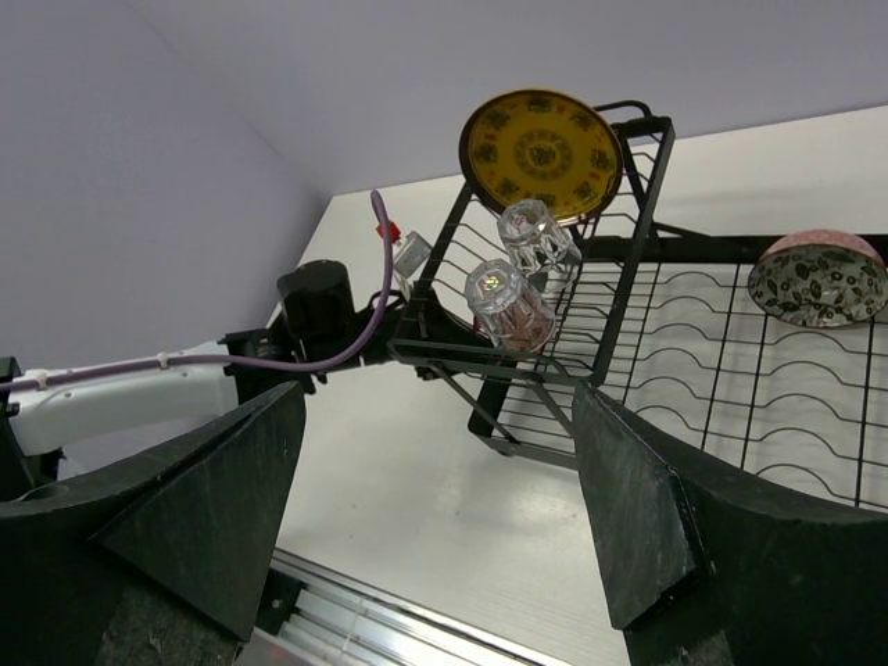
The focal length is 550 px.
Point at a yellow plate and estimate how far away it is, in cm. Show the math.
Location: (534, 144)
Opposite edges: (459, 154), (620, 154)
Size in pixels = 620 - 459 = 161 px
Actual size ≈ 14.8 cm
Distance = focal length * actual size / size in pixels = 550 * 14.8 / 161 = 50.6 cm
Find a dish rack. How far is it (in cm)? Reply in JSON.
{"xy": [661, 325], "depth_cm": 63.4}
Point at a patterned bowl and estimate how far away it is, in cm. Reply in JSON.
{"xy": [822, 278], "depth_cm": 55.8}
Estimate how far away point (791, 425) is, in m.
0.510
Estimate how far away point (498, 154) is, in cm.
51.6
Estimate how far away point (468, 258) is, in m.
0.890
